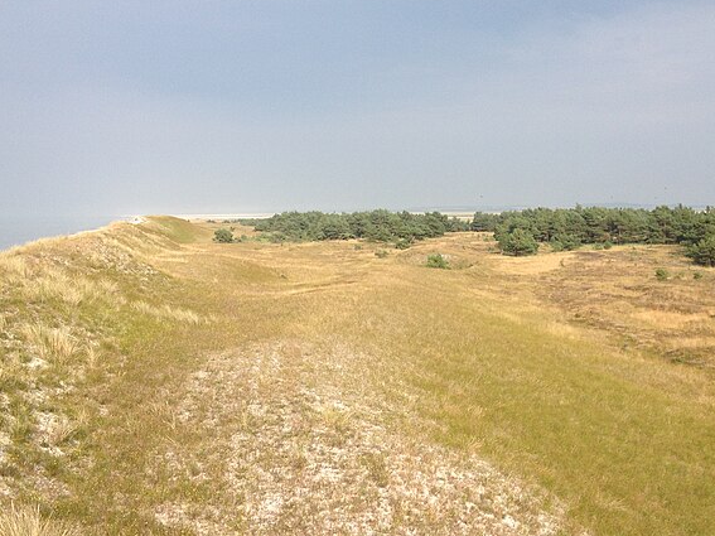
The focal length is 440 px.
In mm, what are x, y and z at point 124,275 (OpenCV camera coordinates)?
(-16250, 502, 31747)

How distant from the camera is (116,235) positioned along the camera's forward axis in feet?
172

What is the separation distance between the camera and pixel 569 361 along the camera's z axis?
28407 mm

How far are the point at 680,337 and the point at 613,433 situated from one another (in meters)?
25.5

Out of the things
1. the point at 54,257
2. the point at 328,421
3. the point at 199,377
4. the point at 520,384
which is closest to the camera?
the point at 328,421

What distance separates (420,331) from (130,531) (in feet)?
73.9

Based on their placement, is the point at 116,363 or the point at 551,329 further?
the point at 551,329

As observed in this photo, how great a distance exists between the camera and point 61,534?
28.8ft

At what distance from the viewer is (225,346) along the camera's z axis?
21.9 m

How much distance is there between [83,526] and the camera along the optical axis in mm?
9448

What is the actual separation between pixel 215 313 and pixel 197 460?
701 inches

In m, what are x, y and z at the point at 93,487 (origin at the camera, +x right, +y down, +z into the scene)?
(-6.17, 5.16, 10.94)

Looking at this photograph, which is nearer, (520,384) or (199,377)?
(199,377)

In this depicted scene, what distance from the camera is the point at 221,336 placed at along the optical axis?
934 inches

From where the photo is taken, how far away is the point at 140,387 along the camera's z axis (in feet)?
54.6

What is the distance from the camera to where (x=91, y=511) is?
1005cm

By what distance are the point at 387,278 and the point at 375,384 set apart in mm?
31975

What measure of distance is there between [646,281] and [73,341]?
246 ft

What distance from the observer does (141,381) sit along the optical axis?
56.5 feet

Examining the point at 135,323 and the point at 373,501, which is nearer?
the point at 373,501

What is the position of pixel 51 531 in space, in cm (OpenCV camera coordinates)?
(-561, 484, 863)

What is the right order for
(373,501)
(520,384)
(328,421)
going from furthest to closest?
1. (520,384)
2. (328,421)
3. (373,501)

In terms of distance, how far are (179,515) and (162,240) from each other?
247 ft
